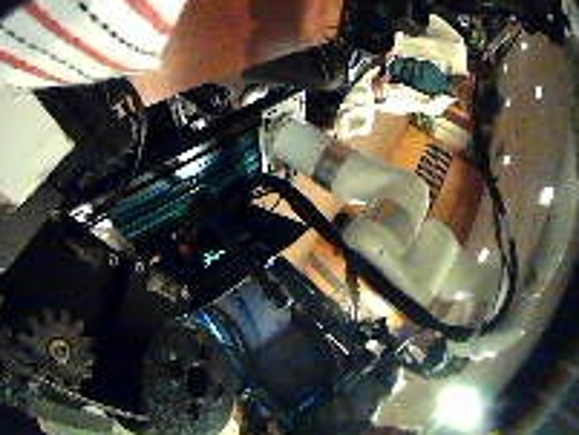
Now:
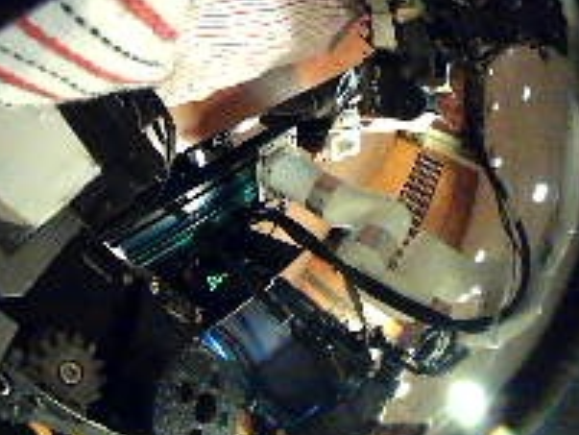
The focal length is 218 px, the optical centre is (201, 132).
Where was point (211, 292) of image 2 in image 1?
[205, 269]
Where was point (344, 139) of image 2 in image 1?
[355, 116]
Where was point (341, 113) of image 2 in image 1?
[353, 87]
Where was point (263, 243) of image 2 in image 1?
[264, 219]
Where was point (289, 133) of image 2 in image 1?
[296, 98]
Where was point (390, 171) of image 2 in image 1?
[399, 158]
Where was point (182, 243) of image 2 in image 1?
[175, 214]
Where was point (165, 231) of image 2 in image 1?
[156, 198]
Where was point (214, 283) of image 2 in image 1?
[209, 260]
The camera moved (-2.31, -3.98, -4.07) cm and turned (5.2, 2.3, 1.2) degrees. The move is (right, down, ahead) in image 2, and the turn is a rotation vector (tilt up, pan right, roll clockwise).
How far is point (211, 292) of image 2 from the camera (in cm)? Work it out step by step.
In image 1: (205, 269)
Lens distortion: too large to triangulate
Depth by eye ≈ 41.1 cm
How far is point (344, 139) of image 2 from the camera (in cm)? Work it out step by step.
In image 1: (355, 116)
Lens distortion: too large to triangulate
Depth by eye ≈ 84.3 cm
